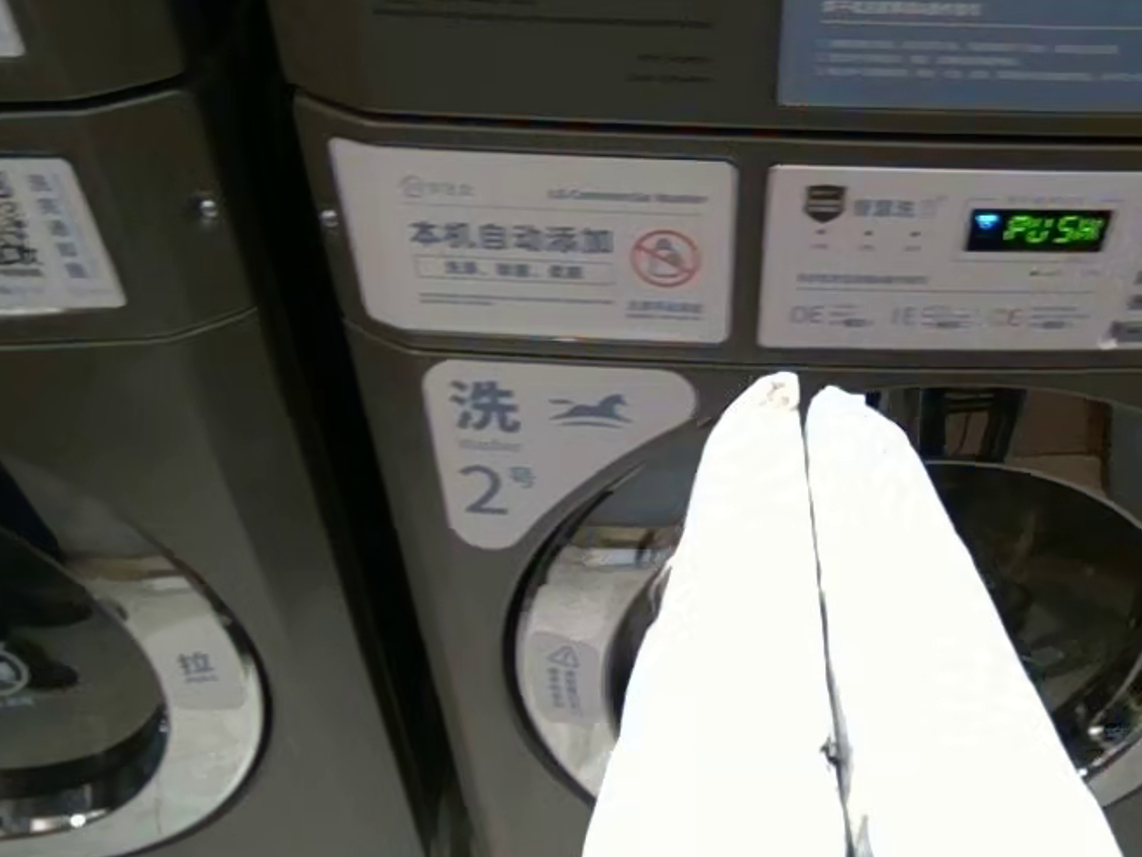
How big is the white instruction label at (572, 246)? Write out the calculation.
Physical size ≈ 19.1 cm
Endpoints: (348, 233), (732, 256)
Size in pixels = sqrt((732 - 348)^2 + (256 - 233)^2) = 385 px
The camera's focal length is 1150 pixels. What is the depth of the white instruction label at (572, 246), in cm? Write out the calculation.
Distance = focal length * physical size / size in pixels = 1150 * 19.1 / 385 = 57.1 cm
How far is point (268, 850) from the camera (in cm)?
100.7
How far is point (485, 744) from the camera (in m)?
0.897
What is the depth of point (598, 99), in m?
0.504
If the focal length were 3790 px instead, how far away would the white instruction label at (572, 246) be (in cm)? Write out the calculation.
Distance = focal length * physical size / size in pixels = 3790 * 19.1 / 385 = 188.0 cm
